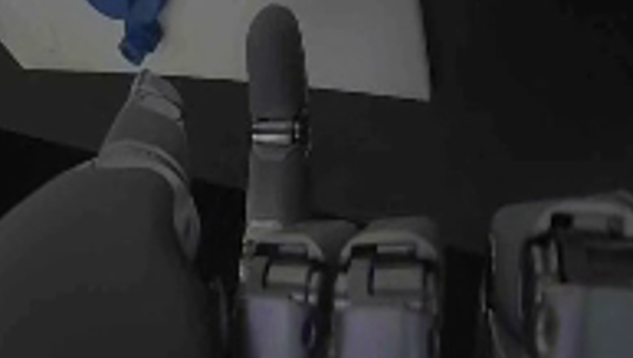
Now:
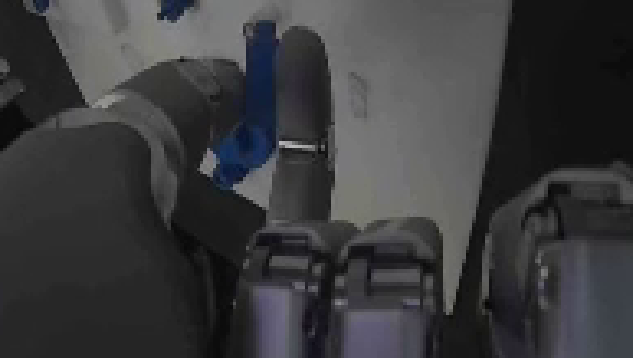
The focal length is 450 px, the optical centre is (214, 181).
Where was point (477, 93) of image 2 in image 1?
out of view
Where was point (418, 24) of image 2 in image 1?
out of view
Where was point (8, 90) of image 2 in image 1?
out of view
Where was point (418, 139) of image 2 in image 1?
out of view
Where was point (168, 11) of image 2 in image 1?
out of view
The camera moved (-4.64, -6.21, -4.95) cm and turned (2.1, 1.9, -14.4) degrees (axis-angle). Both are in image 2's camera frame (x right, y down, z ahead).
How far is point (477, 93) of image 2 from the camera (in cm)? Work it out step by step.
In image 1: out of view, so can't triangulate
Depth by eye ≈ 14.8 cm
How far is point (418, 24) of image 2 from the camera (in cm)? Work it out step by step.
In image 1: out of view, so can't triangulate
Depth by eye ≈ 15.0 cm
